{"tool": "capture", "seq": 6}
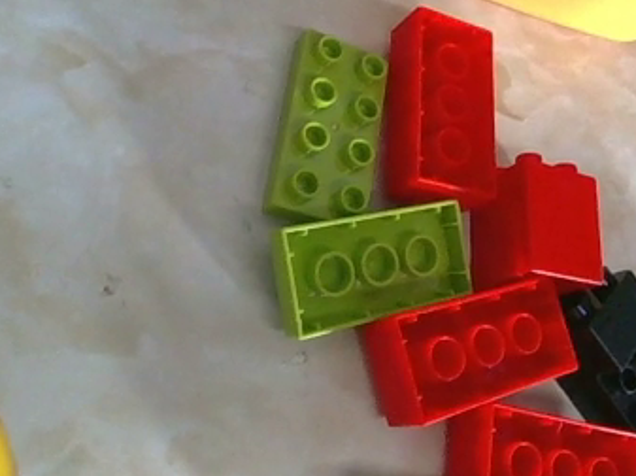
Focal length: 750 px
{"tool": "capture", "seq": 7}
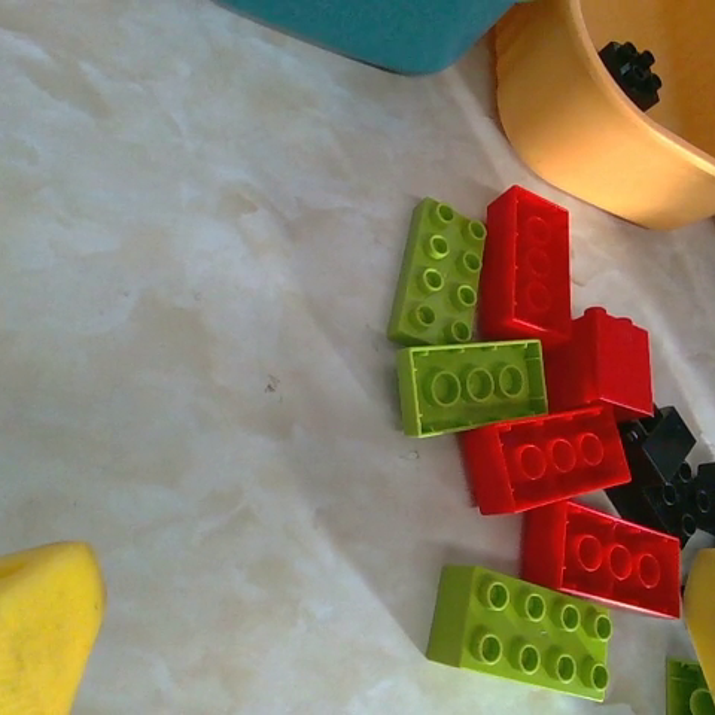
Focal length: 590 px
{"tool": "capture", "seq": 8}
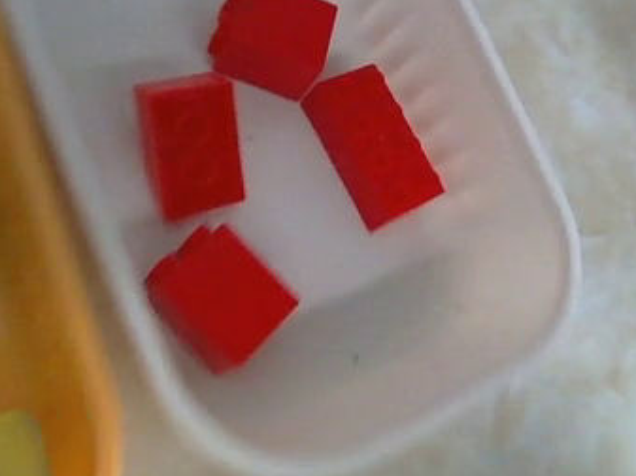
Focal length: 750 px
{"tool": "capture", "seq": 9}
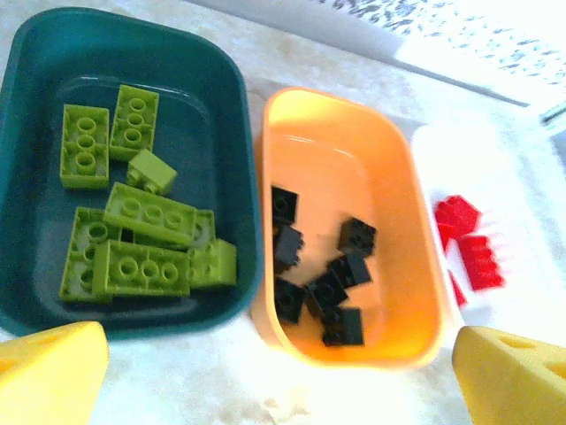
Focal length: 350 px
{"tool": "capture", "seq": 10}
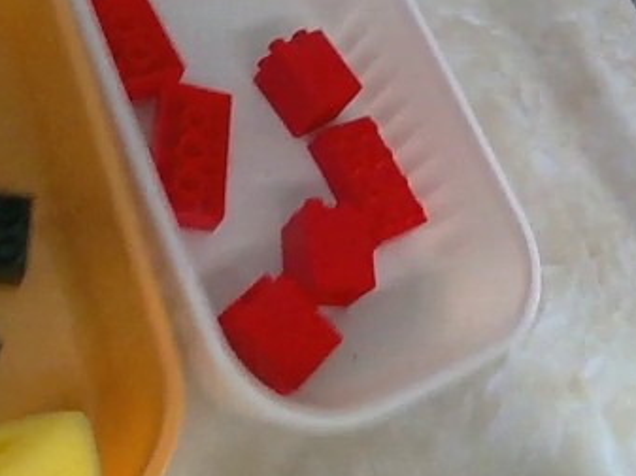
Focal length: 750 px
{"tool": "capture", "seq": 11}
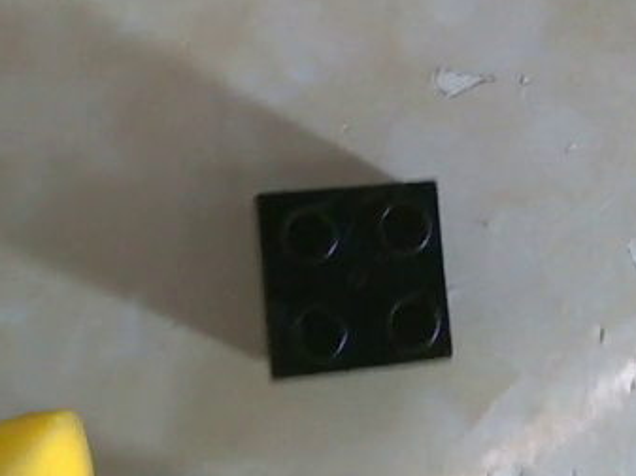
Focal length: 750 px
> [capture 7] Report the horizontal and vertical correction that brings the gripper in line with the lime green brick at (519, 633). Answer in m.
right by 0.042 m and down by 0.095 m
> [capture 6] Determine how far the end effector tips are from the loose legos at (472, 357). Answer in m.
0.134 m
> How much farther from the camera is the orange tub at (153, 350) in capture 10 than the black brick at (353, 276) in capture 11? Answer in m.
0.120 m
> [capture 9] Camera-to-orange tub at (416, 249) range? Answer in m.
0.324 m
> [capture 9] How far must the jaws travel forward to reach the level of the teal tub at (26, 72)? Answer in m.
0.189 m
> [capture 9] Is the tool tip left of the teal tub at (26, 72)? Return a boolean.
false
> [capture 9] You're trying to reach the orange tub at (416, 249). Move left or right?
right
